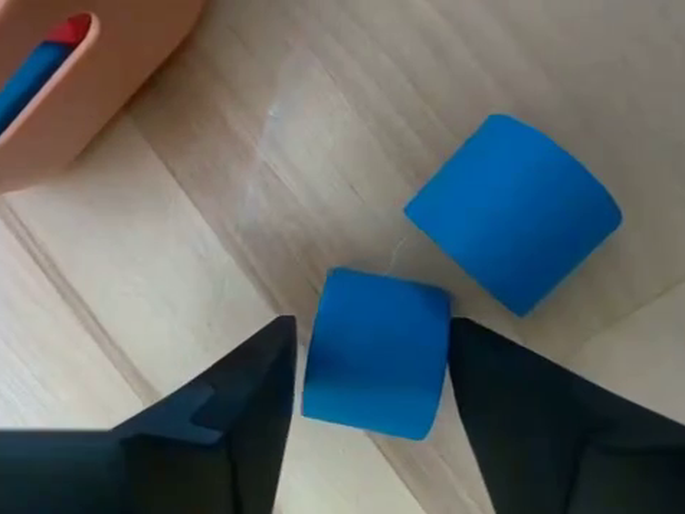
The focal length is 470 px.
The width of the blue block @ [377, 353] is 29 mm.
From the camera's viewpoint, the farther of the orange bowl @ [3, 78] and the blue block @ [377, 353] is the blue block.
